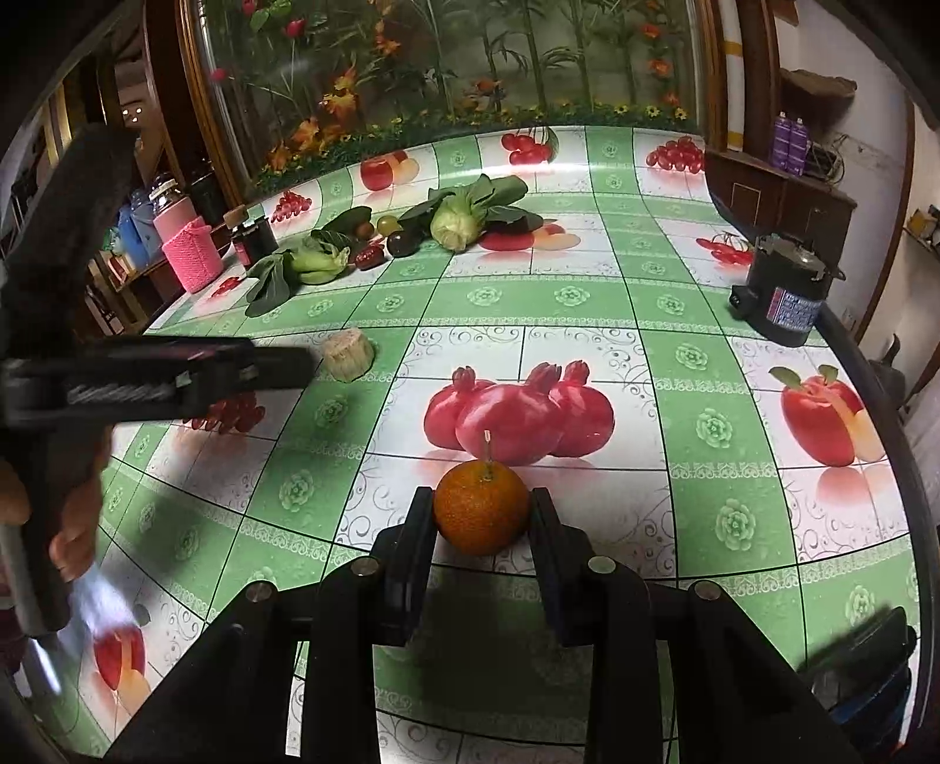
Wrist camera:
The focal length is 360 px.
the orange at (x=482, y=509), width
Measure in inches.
Maybe 1.1in.
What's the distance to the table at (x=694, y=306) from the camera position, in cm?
It's roughly 20.4cm from the lens.
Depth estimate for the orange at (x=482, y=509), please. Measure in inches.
Maybe 3.9in.
